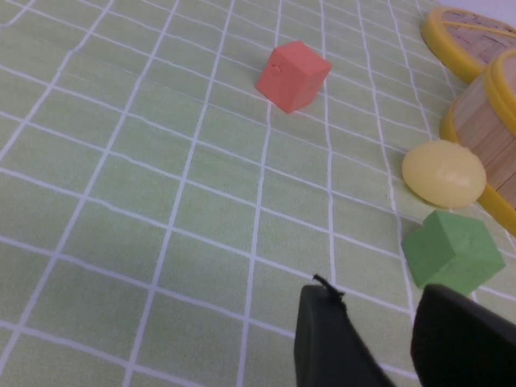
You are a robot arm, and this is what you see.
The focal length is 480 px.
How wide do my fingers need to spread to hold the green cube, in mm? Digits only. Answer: 53
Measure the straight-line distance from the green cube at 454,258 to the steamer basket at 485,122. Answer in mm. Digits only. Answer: 165
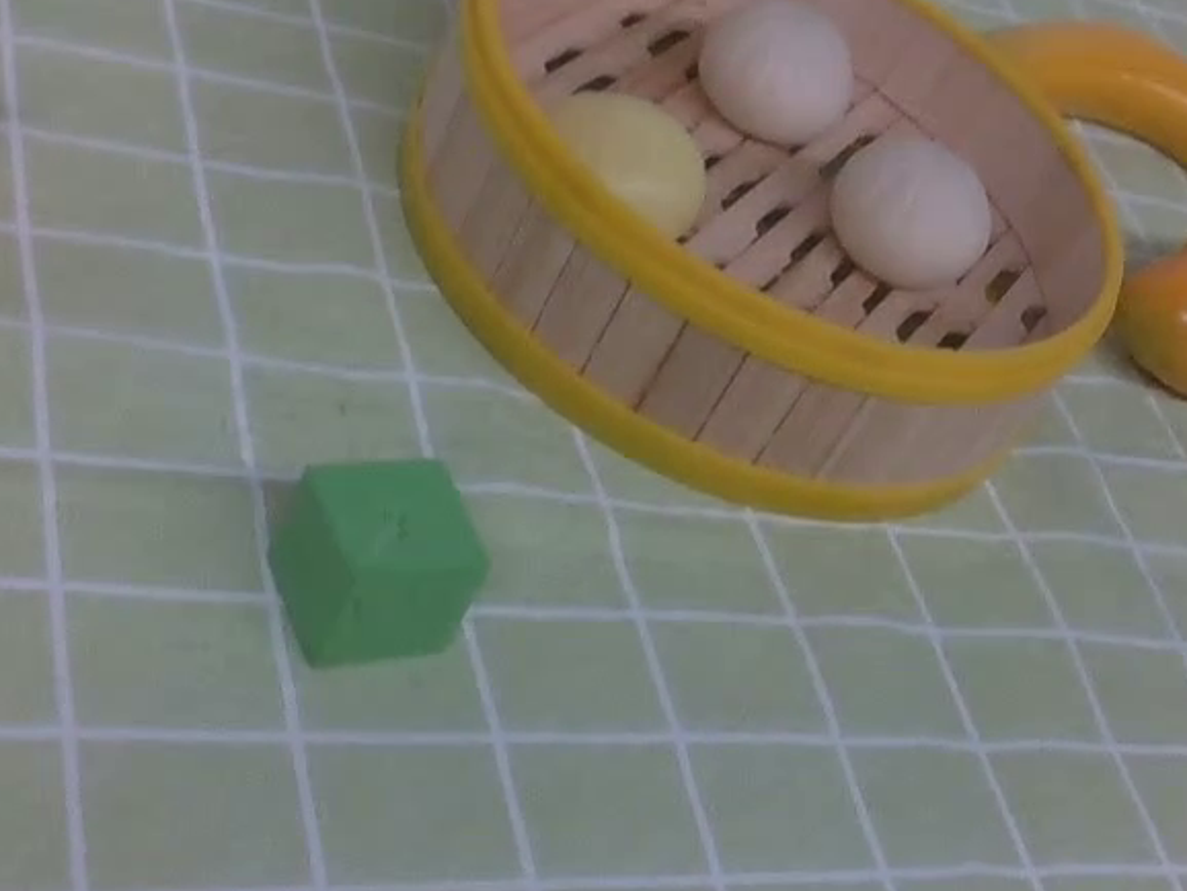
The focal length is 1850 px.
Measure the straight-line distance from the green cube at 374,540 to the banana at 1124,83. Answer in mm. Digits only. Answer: 441
